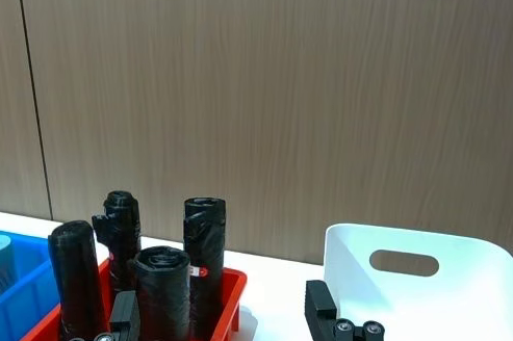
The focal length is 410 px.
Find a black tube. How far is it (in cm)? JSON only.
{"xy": [72, 239], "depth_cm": 36.8}
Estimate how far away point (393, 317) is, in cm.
49.7
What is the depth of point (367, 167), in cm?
55.4
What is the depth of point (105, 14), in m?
0.60
